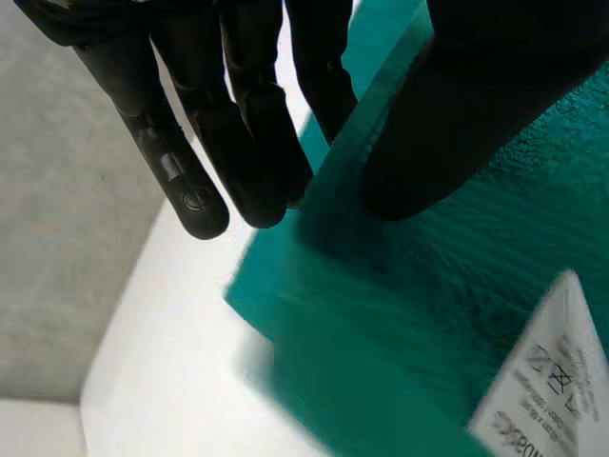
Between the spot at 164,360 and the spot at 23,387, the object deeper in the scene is the spot at 23,387.
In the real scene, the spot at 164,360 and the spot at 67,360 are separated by 335 millimetres, point to point.
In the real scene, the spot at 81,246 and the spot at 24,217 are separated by 86 millimetres, point to point.
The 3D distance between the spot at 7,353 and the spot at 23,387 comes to 61 millimetres.
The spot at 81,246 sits 596 millimetres from the camera.
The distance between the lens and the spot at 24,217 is 547 millimetres.
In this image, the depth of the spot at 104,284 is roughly 624 millimetres.
